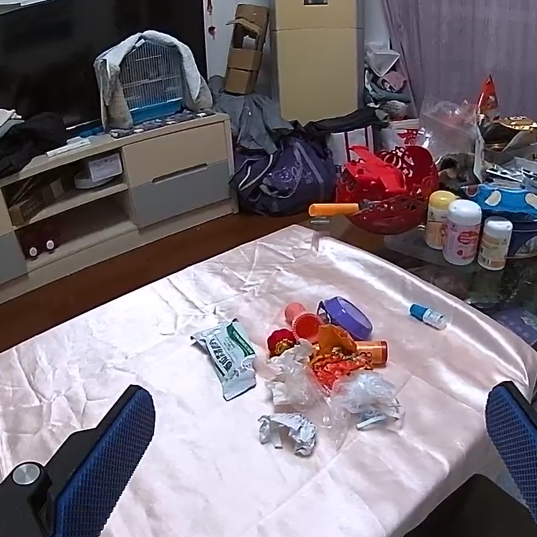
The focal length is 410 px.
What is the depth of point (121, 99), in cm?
138.9
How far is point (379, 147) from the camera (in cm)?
200.0
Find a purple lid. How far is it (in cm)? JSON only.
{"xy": [346, 313], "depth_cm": 49.5}
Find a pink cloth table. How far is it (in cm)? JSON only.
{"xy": [204, 495], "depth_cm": 33.5}
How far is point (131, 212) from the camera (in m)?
1.557
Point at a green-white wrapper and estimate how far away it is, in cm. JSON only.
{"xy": [227, 353], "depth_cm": 49.0}
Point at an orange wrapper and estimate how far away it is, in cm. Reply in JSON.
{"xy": [340, 360], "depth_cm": 44.4}
